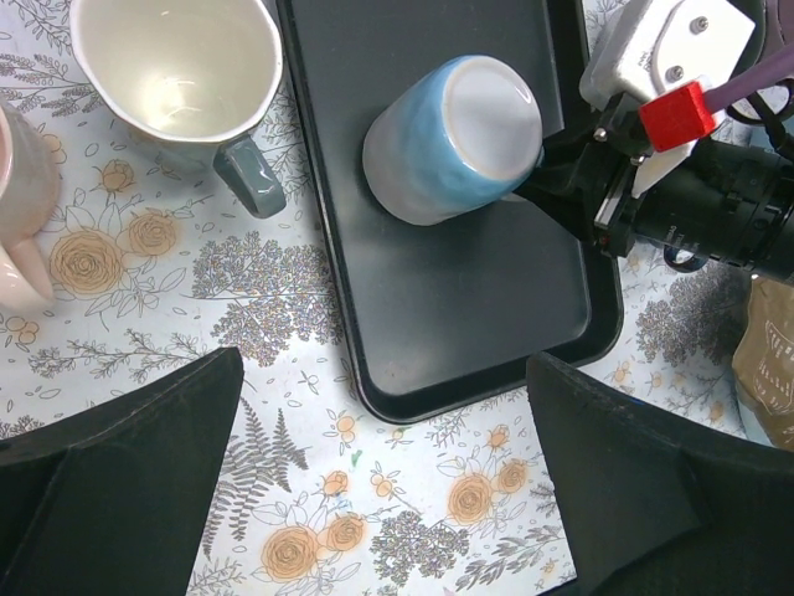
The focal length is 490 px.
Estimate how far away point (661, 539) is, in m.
0.076
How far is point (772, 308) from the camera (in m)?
0.434
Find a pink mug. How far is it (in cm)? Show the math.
Position in the image: (29, 170)
Edge pixels: (29, 124), (29, 311)
Size in pixels = 311 − 124 = 187 px
Real size ≈ 9.3 cm
Depth = focal length × real size / size in pixels = 490 × 9.3 / 187 = 24.4 cm
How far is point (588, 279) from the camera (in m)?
0.420
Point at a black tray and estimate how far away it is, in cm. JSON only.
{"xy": [450, 303], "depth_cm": 37.8}
